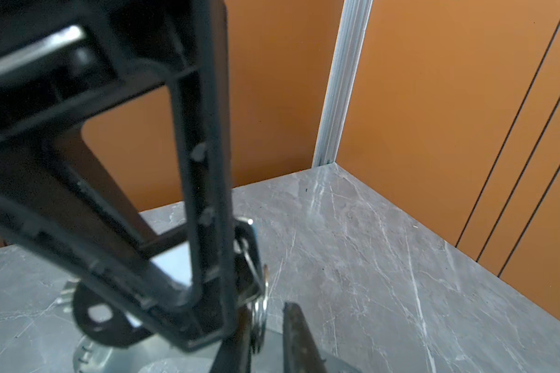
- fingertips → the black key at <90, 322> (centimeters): 4.7
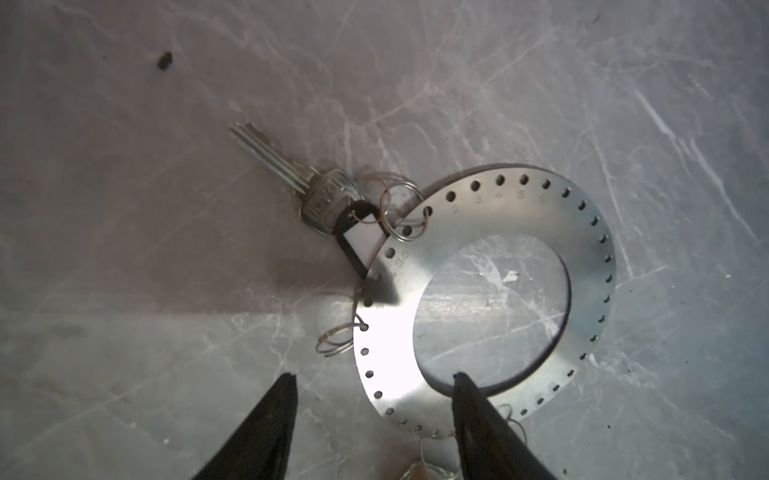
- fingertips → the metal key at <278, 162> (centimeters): 8.5
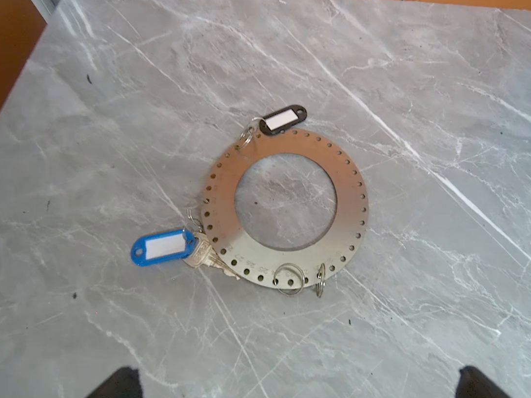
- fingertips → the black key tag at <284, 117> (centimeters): 25.1
